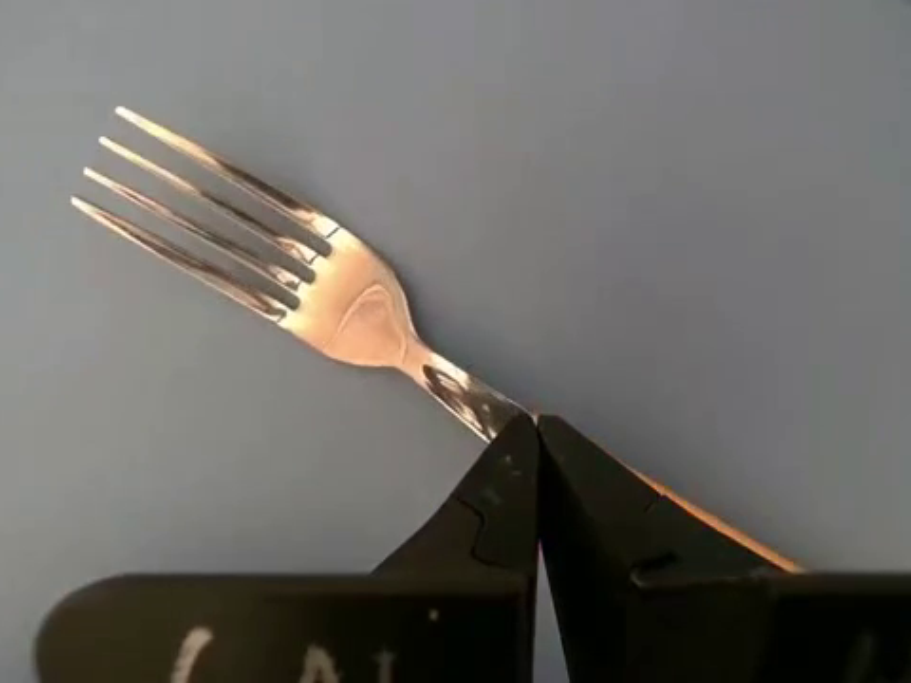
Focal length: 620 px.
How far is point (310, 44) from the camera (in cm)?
11.3
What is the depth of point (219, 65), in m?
0.12
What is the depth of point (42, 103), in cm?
12.3
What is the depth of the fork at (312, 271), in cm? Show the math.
Actual size ≈ 2.4 cm
Endpoints: (281, 327), (341, 223)
Apparent size = √((341 - 281)² + (327 - 223)²) = 120 px
Depth = focal length · actual size / apparent size = 620 · 2.4 / 120 = 12.4 cm
